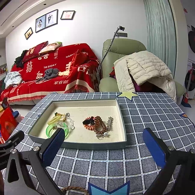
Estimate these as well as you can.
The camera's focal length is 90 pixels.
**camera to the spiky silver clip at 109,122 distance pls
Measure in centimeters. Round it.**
29cm.

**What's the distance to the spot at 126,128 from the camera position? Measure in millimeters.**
267mm.

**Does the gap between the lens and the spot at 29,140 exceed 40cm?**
Nope.

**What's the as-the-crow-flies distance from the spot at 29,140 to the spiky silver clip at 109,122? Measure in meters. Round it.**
0.29m.

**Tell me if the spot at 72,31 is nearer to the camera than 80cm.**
Nope.

